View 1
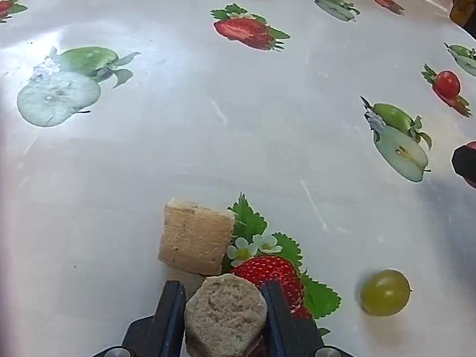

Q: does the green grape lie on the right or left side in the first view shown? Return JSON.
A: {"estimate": "right"}
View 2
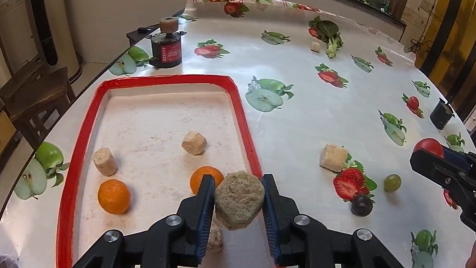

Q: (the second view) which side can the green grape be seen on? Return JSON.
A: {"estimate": "right"}
